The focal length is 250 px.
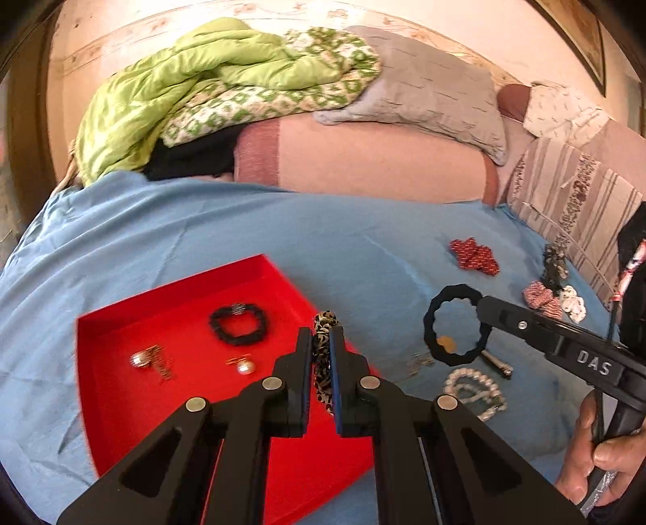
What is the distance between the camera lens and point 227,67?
412 mm

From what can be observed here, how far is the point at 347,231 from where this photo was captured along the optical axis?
16.36 inches

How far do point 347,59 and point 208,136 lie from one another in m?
0.38

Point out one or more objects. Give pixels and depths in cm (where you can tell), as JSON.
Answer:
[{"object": "red tray", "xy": [141, 424], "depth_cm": 13.4}, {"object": "black scrunchie", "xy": [238, 324], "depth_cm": 23.9}, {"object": "black ring", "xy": [429, 319]}, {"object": "leopard-print scrunchie", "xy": [323, 363], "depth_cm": 11.2}, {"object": "green quilt", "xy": [181, 80], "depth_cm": 39.3}, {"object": "blue sheet", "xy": [283, 226], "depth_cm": 40.3}]

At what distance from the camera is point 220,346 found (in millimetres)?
215

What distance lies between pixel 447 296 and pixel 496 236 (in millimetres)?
490

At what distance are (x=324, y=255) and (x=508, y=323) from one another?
0.27m

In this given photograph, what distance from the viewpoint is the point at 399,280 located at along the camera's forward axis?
13.10 inches

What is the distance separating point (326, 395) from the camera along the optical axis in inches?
4.34

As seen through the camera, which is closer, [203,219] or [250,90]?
[203,219]

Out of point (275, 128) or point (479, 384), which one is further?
point (275, 128)

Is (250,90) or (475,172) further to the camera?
(475,172)

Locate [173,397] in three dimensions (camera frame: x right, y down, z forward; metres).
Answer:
(-0.125, 0.109, 0.163)

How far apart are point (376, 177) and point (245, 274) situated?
17.16 inches

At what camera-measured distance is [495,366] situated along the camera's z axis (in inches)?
8.93

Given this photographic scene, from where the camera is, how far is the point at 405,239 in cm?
42.2

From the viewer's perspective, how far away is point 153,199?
37.0 cm

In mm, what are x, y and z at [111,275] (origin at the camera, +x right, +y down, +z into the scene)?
(-287, 7, 250)
